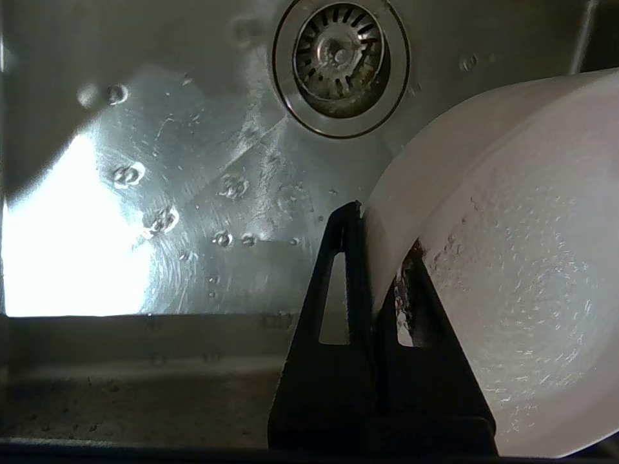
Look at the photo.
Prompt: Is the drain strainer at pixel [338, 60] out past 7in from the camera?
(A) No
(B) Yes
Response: (B) Yes

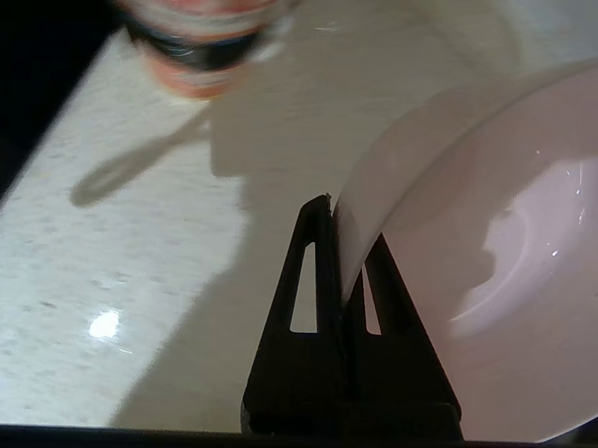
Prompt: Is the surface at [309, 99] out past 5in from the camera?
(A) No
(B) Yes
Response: (B) Yes

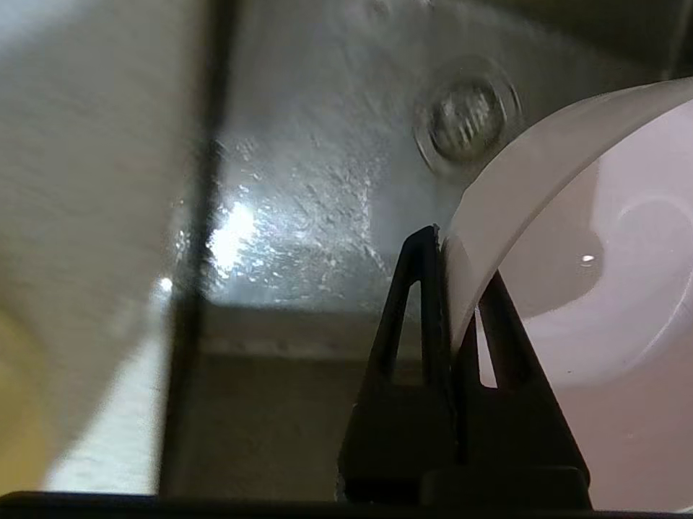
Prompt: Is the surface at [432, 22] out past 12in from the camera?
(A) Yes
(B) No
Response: (A) Yes

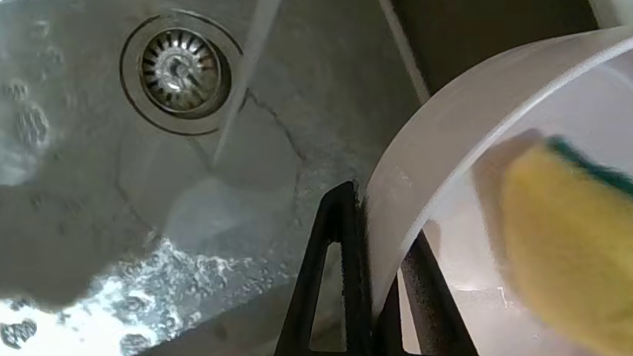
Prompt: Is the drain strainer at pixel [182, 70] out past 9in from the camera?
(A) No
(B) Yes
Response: (B) Yes

